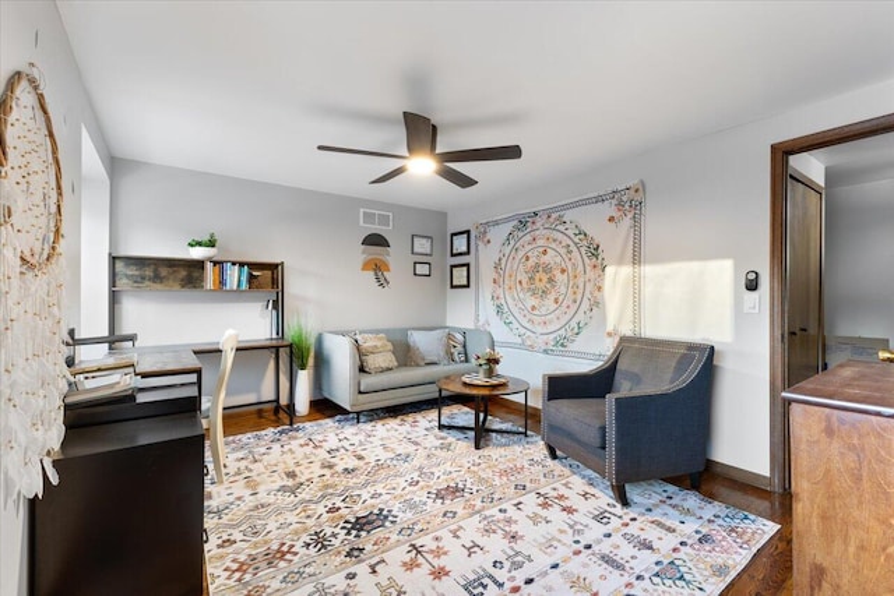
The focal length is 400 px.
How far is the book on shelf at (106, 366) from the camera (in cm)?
211.7
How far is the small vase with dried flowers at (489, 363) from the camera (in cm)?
336.9
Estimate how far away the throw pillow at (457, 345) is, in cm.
457.0
